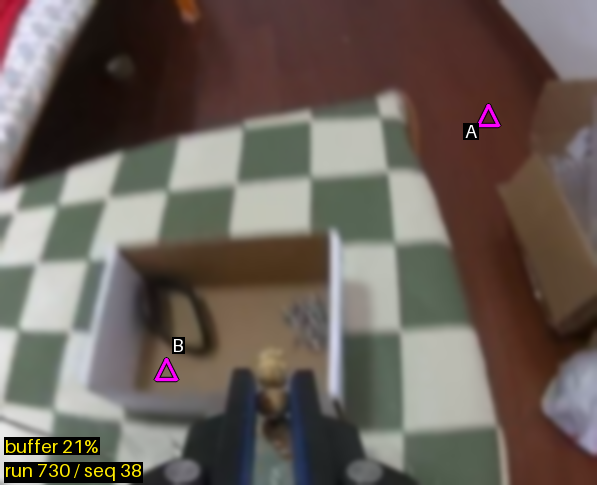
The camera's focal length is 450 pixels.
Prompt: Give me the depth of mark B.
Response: 0.349 metres

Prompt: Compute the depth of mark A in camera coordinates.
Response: 1.035 metres

